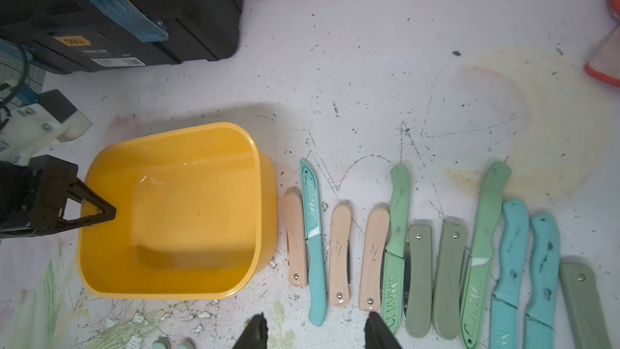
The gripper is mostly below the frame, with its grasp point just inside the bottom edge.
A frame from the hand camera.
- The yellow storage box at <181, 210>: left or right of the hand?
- Left.
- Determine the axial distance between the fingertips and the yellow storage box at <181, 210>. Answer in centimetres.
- Around 21.9 centimetres.
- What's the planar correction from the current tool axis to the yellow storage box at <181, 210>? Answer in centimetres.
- 18.1 centimetres to the left, 8.1 centimetres down.
